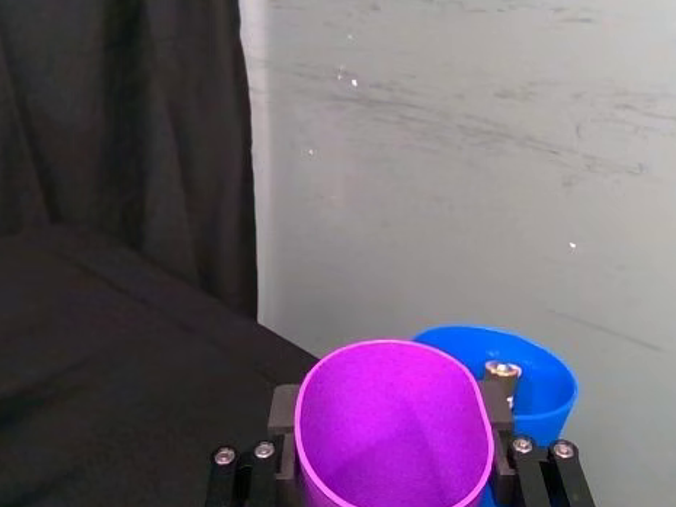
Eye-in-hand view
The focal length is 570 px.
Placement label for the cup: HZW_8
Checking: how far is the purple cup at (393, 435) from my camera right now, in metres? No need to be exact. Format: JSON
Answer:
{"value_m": 0.17}
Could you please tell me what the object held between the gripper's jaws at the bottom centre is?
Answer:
A purple cup
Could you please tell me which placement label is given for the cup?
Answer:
The placement label given for the cup is HZW_8.
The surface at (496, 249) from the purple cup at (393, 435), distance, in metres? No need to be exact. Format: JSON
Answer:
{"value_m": 0.55}
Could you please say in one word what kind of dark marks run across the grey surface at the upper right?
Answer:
Scuffs
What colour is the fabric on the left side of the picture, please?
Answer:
Black
